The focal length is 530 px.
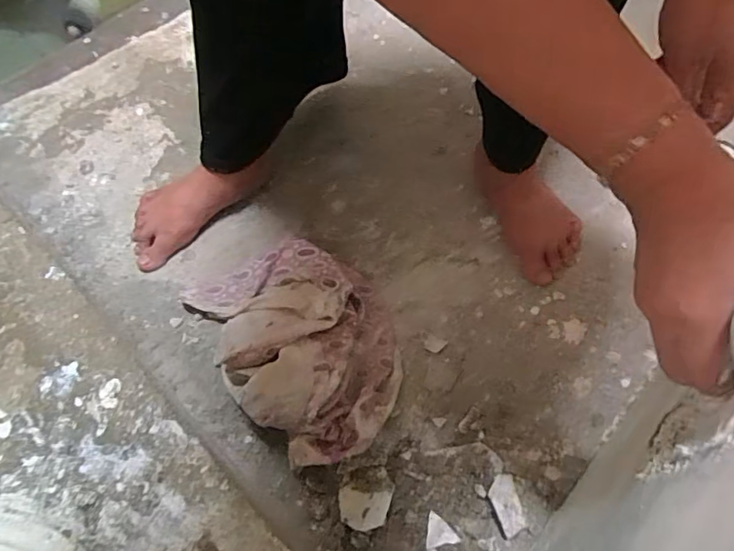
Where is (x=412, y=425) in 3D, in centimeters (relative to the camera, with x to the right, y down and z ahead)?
(5.0, 16.4, 58.1)

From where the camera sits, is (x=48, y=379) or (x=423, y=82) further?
(x=423, y=82)

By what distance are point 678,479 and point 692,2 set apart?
29.4 centimetres

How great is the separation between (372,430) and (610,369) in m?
0.286

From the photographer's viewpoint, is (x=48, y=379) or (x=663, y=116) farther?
(x=48, y=379)

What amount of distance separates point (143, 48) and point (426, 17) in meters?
0.720

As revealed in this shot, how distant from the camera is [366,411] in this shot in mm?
561

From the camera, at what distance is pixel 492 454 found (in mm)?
556

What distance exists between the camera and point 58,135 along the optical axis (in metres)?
0.772

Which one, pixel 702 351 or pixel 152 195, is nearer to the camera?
pixel 702 351

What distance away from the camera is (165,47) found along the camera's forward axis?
865mm

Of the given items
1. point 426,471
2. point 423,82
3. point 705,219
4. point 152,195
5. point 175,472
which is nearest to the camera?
point 705,219

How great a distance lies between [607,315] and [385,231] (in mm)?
295

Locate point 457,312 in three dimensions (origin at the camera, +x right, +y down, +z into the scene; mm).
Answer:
(111, 46, 654)

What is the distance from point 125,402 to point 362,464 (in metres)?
0.277

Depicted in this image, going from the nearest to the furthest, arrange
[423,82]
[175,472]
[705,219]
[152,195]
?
[705,219] → [175,472] → [152,195] → [423,82]

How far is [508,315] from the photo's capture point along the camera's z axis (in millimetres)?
648

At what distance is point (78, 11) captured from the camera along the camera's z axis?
2156mm

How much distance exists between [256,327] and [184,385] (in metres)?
0.101

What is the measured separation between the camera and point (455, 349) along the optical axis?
0.630m

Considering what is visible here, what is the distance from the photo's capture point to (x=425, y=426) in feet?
1.905

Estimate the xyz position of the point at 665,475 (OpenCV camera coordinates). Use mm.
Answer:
(178, 119, 318)

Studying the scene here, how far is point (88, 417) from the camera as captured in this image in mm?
345
